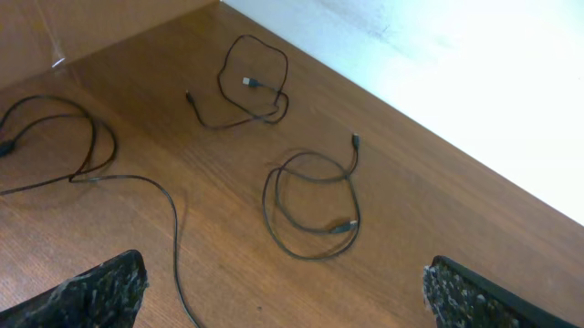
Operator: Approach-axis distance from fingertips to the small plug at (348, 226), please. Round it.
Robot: ~0.31 meters
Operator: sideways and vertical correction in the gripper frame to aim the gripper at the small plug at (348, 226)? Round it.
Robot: right by 0.09 meters and down by 0.22 meters
